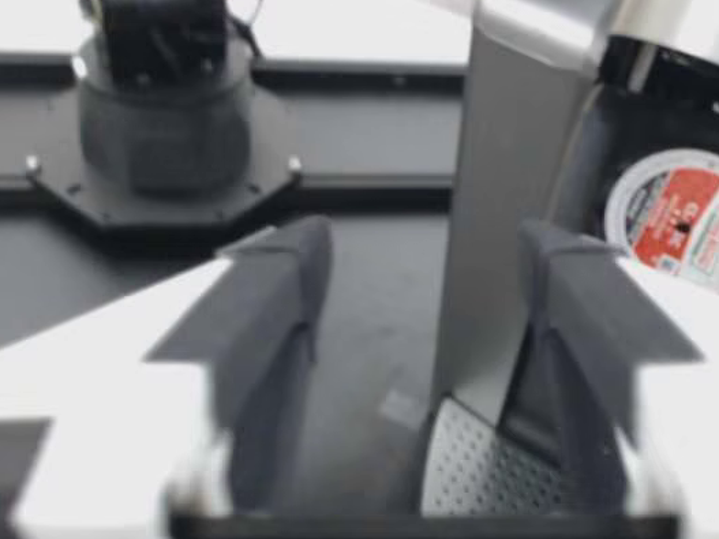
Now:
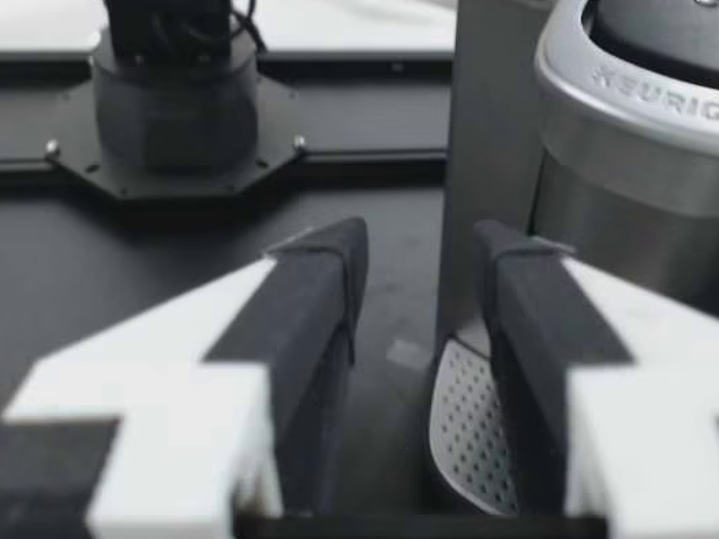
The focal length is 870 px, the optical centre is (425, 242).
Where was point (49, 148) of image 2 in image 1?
[30, 164]
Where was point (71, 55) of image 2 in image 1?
[53, 57]
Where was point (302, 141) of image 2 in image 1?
[297, 163]
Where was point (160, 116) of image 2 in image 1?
[146, 139]
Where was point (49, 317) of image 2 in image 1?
hidden
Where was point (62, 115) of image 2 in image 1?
[44, 129]
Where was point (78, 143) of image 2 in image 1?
[60, 162]
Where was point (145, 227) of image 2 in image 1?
[128, 255]
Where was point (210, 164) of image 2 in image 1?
[199, 189]
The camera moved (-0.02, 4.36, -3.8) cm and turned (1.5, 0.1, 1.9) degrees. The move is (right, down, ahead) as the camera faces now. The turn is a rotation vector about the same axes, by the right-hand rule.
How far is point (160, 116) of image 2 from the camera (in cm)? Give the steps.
In image 1: (146, 139)
Lens distortion: small
With the camera's turn undone = (146, 139) rotated by (-1.5, -0.1, -1.9) degrees = (142, 171)
Parallax in y = 171 - 116 = 55 px
Pixels from centre = 171 - 242 = -71 px
Depth = (focal length * move down - pixels from centre * move ahead) / parallax = (870 * 4.36 - (-71) * (-3.8)) / 55 = (3793.2 - 269.8) / 55 = 3523.4 / 55 = 64.1 cm
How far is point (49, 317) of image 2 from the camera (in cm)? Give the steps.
In image 1: hidden, so can't triangulate
Estimated depth ≈ 57.4 cm
